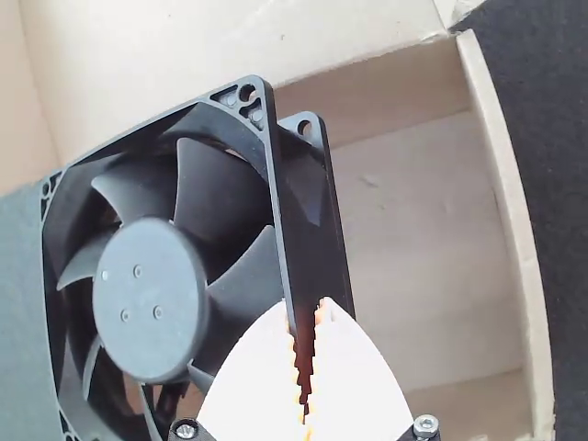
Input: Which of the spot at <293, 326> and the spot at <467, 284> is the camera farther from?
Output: The spot at <467, 284> is further away.
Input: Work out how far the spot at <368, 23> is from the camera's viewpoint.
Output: About 14.3 centimeters.
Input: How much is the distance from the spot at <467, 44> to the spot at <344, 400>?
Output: I'd say 10.5 centimeters.
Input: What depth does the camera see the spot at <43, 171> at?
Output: Close to 18.2 centimeters.
